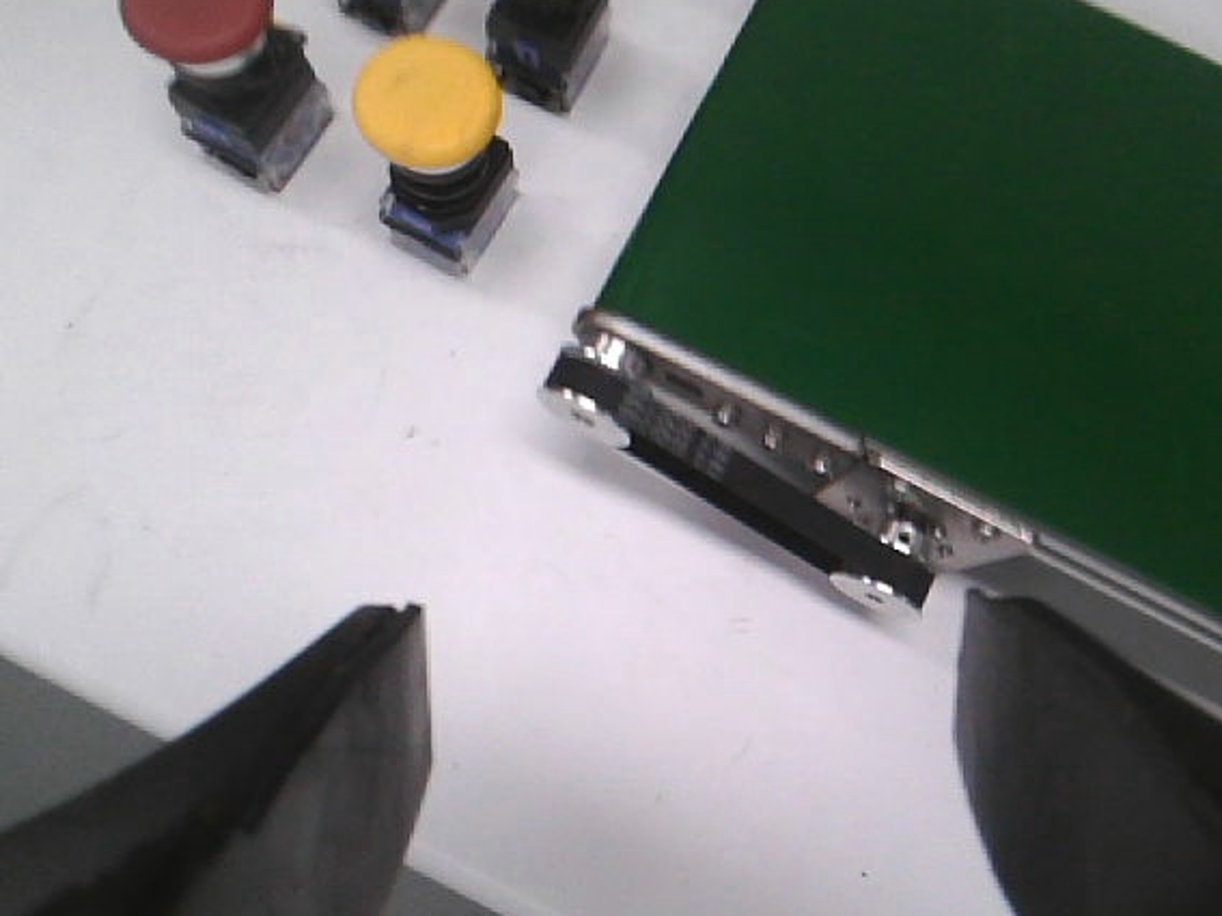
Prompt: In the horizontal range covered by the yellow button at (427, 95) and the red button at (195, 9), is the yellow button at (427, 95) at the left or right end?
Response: right

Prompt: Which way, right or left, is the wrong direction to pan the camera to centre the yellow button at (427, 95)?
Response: right

